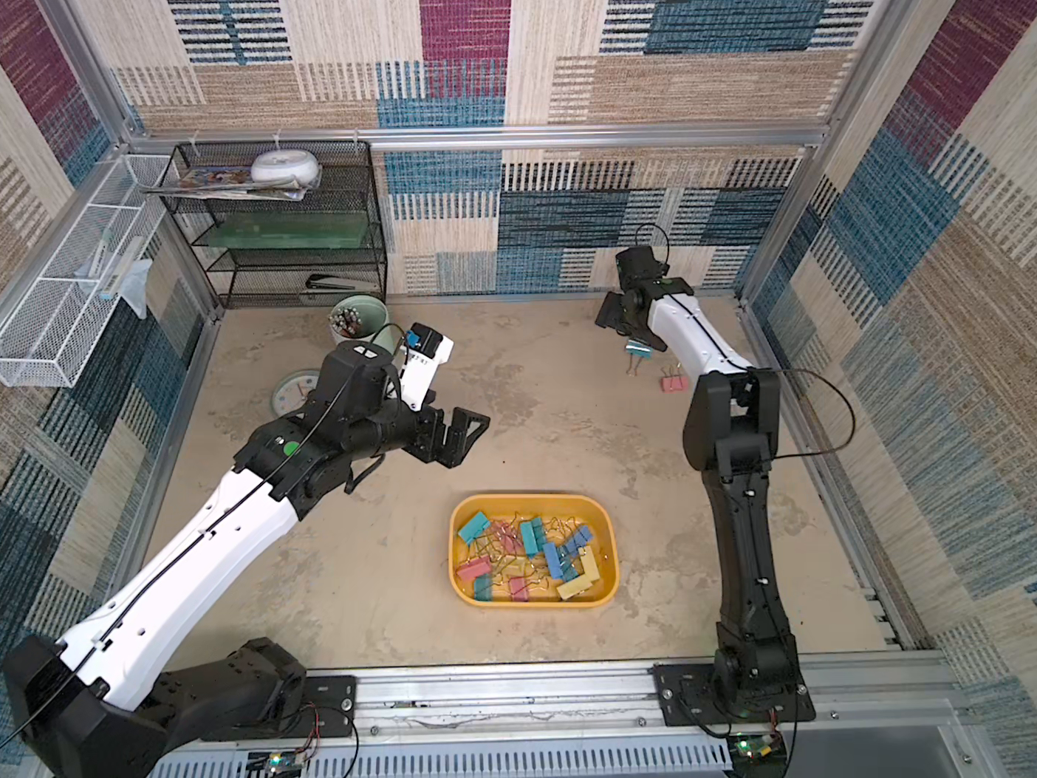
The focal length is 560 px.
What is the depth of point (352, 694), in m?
0.754
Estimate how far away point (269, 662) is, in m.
0.650
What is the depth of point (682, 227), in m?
1.139
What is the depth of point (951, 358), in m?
0.754
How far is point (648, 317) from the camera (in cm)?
83.3
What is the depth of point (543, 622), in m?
0.817
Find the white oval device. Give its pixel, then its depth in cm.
(278, 167), 90.5 cm
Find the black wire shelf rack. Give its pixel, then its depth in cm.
(272, 223), 101.1 cm
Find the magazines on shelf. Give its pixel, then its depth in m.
(196, 181), 0.927 m
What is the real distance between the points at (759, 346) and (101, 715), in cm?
120.9
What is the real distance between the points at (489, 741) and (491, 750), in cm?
1.1
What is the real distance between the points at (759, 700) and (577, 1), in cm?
96.1
